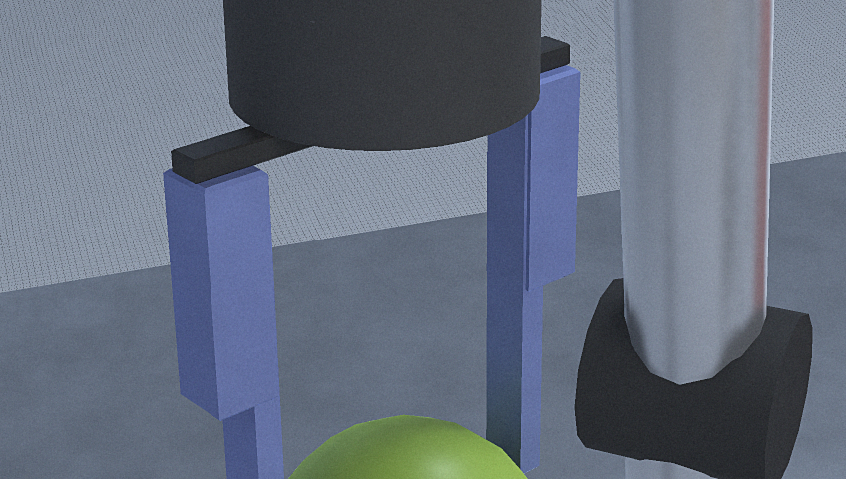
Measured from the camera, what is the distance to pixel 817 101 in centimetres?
296.4

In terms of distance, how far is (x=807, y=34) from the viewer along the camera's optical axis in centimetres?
321.0

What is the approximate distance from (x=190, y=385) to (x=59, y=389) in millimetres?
736

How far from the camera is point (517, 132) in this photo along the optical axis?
1.532 ft

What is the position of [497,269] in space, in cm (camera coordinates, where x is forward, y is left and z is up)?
(49.0, -2.0, -0.8)

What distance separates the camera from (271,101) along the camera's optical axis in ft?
1.339

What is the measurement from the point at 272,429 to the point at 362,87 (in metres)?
0.093

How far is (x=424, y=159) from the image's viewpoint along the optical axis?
9.275ft

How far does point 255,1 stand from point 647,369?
39.4 cm

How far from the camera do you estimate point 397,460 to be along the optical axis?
46.6 cm

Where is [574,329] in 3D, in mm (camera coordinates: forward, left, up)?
(1184, -100, -60)

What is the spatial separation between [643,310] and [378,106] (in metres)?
0.361

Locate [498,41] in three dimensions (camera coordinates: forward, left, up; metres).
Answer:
(0.404, -0.017, 0.045)

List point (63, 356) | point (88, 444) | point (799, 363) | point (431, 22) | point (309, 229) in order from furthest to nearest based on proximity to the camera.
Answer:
point (309, 229) > point (63, 356) > point (88, 444) > point (799, 363) > point (431, 22)

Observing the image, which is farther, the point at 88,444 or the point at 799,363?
the point at 88,444

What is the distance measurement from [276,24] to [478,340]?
0.789 metres

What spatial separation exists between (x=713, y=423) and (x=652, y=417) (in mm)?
26

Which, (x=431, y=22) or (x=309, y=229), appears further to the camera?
(x=309, y=229)

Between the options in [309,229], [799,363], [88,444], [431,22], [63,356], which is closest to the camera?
[431,22]

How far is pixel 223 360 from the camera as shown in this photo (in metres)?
0.419

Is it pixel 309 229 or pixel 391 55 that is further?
pixel 309 229

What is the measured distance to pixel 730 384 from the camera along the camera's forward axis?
2.437ft

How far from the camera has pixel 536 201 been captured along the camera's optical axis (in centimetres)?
47.4
